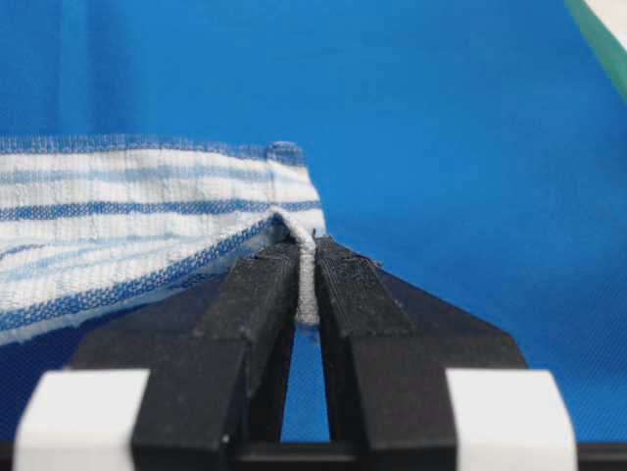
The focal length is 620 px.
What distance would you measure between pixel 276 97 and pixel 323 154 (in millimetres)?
33

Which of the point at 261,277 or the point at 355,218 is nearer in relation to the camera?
the point at 261,277

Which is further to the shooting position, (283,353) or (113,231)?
(113,231)

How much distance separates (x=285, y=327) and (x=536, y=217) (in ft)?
0.474

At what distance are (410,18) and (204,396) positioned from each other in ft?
0.825

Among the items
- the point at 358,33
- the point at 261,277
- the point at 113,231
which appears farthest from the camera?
the point at 358,33

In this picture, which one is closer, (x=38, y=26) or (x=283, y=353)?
(x=283, y=353)

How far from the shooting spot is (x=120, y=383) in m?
0.078

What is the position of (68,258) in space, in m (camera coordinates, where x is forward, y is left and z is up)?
(0.187, 0.070, -0.008)

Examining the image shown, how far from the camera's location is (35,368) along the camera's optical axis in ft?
0.571

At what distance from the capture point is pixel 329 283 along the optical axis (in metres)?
0.121

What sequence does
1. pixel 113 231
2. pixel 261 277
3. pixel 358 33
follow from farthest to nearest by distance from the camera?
pixel 358 33 > pixel 113 231 > pixel 261 277

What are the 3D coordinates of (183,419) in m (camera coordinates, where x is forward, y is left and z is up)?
(0.073, 0.014, -0.022)

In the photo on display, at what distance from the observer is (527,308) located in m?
0.217

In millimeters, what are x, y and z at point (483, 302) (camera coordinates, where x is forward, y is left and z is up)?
(215, -63, -25)

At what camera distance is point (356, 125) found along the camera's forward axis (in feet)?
0.821

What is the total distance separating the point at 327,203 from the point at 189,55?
88 mm

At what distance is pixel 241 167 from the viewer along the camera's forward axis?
215 millimetres

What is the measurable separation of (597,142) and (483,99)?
0.051 metres

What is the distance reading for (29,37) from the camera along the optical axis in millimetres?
244

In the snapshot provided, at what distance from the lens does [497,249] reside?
229 mm

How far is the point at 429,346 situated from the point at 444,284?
0.129m

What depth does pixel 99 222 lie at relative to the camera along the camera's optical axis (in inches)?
7.88
